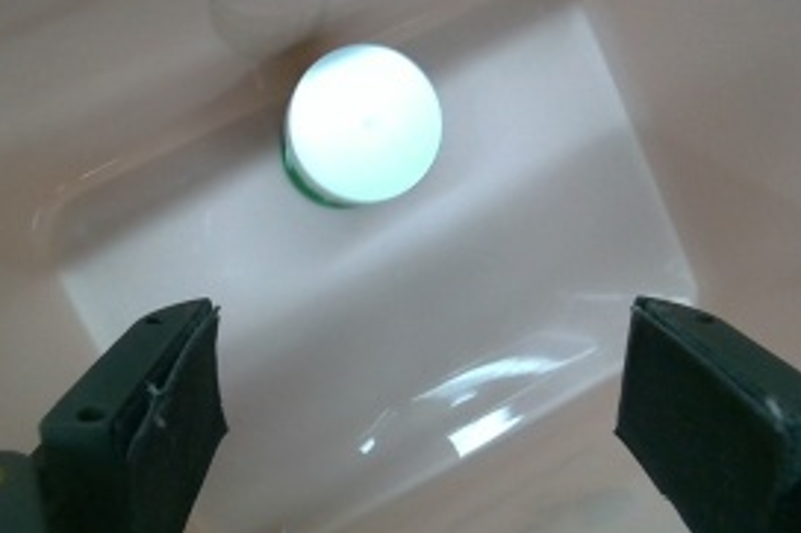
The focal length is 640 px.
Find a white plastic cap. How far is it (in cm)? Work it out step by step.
Location: (363, 125)
Opposite edges: (284, 125), (443, 125)
Size in pixels = 443 - 284 = 159 px
True size ≈ 4.1 cm
Distance = focal length * true size / size in pixels = 640 * 4.1 / 159 = 16.5 cm
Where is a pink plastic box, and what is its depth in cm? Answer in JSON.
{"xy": [652, 125], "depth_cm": 22.8}
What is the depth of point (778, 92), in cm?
17.7
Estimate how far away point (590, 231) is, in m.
0.236
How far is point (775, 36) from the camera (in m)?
0.170
